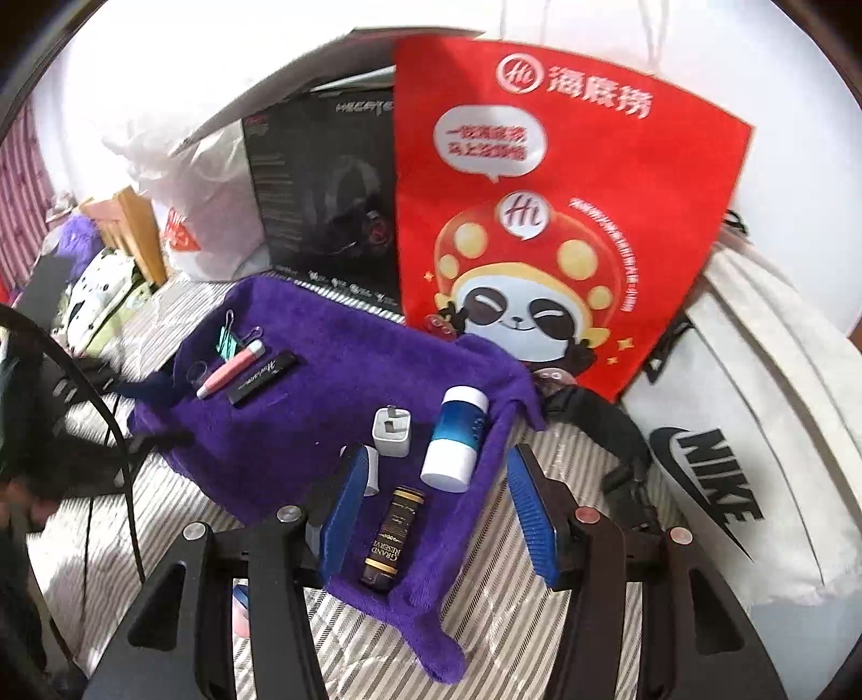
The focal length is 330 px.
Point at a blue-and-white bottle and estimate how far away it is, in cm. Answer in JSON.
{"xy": [456, 439], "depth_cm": 22.6}
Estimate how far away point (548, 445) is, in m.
0.266
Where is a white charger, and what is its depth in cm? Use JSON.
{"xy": [392, 429], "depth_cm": 23.5}
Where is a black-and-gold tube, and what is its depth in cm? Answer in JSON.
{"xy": [394, 532], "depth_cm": 20.4}
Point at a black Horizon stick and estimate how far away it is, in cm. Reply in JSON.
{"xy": [264, 377], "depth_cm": 28.1}
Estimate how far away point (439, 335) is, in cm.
31.6
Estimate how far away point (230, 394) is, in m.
0.269
